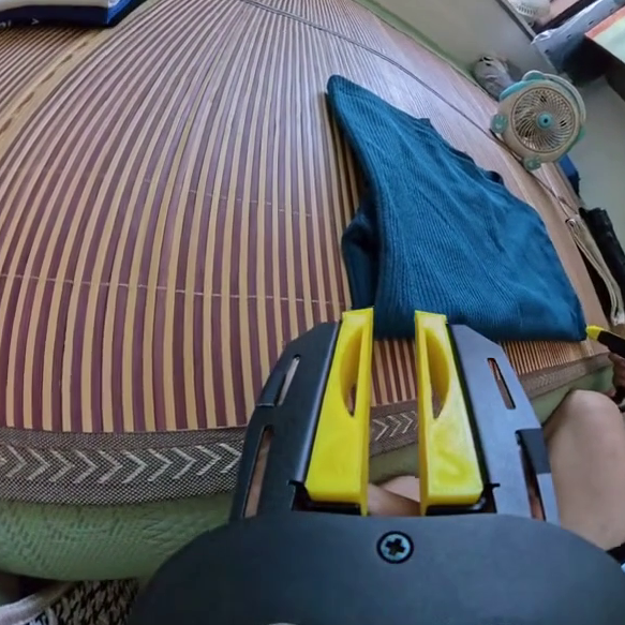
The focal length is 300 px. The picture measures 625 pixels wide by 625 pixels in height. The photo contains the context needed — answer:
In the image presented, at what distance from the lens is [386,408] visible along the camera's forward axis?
29.7 centimetres

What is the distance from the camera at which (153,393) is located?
0.207 meters

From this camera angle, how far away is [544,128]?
91.6 centimetres

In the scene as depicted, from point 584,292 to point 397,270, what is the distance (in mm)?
1021

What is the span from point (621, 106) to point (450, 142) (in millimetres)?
2360

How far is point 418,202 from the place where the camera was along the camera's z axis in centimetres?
41.0

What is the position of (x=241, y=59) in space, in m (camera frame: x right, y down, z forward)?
(-0.140, -0.400, 0.388)

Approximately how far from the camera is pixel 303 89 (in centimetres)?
42.1

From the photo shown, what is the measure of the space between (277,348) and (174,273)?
0.109 meters

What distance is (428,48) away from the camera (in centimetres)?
129.8

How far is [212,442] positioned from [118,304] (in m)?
0.125

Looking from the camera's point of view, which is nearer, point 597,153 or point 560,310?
point 560,310

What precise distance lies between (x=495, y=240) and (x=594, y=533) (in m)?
0.670

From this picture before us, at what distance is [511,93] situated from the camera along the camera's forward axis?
888 mm

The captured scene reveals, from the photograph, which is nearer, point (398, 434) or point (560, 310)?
point (398, 434)

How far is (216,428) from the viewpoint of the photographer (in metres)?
0.219

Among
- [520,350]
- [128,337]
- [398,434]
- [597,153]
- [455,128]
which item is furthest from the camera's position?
[597,153]

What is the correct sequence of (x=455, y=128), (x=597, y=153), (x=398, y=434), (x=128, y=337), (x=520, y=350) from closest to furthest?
(x=128, y=337) < (x=398, y=434) < (x=520, y=350) < (x=455, y=128) < (x=597, y=153)

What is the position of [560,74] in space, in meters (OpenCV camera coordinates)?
(1.851, -2.005, 1.398)

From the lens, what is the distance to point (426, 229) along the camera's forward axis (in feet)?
1.306

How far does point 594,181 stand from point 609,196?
18.1 centimetres

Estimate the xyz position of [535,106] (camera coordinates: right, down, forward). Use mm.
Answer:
(910, -928, 880)

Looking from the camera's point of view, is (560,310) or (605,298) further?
(605,298)
